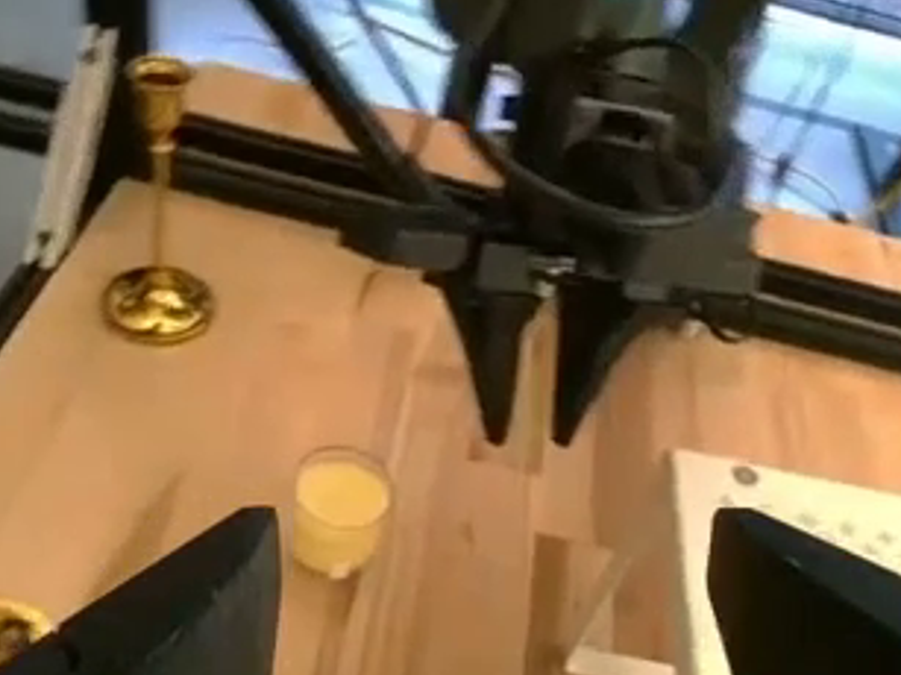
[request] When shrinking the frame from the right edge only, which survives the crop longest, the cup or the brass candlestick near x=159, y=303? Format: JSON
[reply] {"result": "the brass candlestick"}
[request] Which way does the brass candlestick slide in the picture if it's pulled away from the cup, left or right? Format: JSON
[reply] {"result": "left"}
